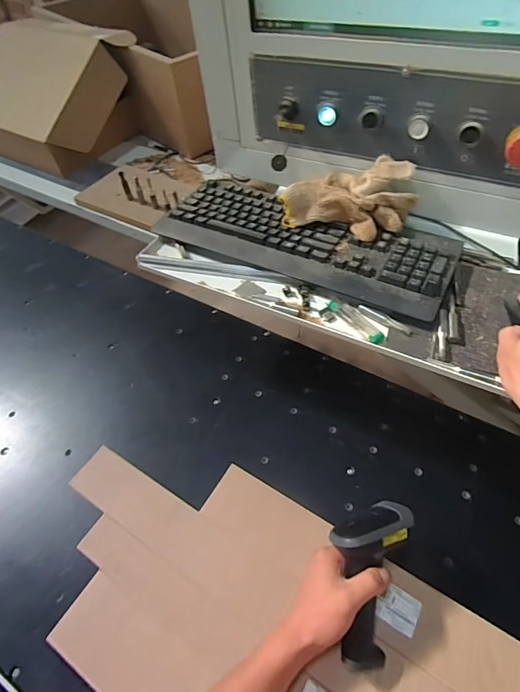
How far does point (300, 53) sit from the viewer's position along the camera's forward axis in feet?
1.711

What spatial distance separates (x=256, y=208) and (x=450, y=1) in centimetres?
35.2

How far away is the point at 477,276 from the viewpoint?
0.542 metres

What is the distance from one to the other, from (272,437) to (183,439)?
0.479 feet

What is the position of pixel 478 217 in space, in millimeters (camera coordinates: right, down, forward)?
(311, -183, 551)

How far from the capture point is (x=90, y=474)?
2.130 feet

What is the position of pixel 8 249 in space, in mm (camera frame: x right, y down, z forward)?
(-621, -242, 1023)

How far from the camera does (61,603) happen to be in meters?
0.556

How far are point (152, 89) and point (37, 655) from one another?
39.12 inches

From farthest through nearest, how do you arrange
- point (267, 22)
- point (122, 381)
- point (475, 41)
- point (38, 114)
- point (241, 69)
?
1. point (38, 114)
2. point (122, 381)
3. point (241, 69)
4. point (267, 22)
5. point (475, 41)

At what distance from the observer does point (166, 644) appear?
0.513 metres

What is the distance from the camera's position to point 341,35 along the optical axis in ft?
1.593

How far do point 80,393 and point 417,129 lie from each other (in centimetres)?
70.1

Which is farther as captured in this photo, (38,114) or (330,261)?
(38,114)

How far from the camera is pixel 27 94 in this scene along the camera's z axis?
1.005 meters

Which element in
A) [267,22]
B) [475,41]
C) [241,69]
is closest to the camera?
[475,41]

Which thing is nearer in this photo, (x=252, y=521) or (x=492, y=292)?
(x=492, y=292)

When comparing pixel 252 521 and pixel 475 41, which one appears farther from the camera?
pixel 252 521

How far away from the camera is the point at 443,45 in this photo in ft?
1.443

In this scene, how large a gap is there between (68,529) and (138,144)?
0.848 metres

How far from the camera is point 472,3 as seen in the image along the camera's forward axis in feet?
1.323

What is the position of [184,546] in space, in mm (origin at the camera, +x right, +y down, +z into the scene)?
(-100, 270, 572)

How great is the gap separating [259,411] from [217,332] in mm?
194
